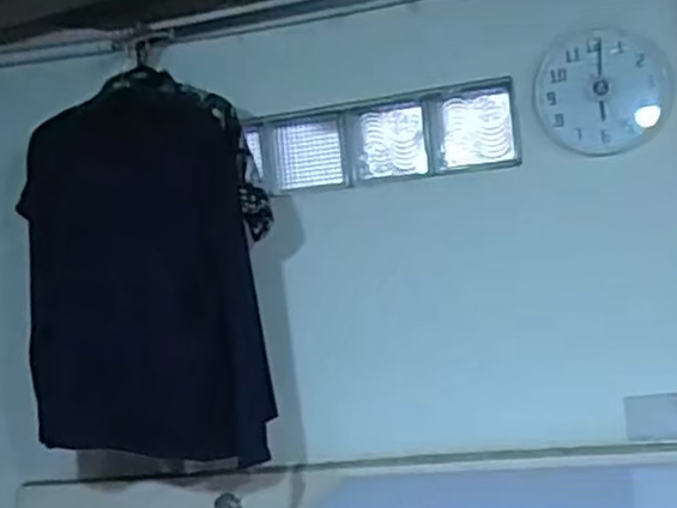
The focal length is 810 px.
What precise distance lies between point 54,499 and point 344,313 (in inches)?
33.73

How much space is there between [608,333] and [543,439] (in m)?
0.266

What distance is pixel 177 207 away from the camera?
61.16 inches

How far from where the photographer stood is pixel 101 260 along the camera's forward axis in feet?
4.994

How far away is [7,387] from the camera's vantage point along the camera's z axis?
206.6 centimetres

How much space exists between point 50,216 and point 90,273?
0.477 ft

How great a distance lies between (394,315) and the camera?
181.4 centimetres

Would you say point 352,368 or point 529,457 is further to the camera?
point 352,368

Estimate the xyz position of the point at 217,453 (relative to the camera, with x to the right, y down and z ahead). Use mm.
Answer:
(-229, 377, 1547)

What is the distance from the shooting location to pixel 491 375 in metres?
1.766

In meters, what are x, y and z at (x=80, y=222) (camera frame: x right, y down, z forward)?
(-0.484, -0.060, 1.546)

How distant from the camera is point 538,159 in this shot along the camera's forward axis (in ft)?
5.465

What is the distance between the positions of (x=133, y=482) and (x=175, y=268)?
0.662 metres

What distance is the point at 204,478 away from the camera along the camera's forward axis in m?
1.887

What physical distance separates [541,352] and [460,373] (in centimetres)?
18.3

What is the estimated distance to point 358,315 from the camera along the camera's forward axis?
1.823 m

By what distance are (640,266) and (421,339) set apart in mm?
494

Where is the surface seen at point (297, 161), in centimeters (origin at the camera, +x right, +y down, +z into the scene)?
(-9.1, -20.9, 183.2)

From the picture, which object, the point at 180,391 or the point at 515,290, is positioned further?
the point at 515,290

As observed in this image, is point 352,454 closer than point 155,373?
No

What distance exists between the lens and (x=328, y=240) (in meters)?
1.814
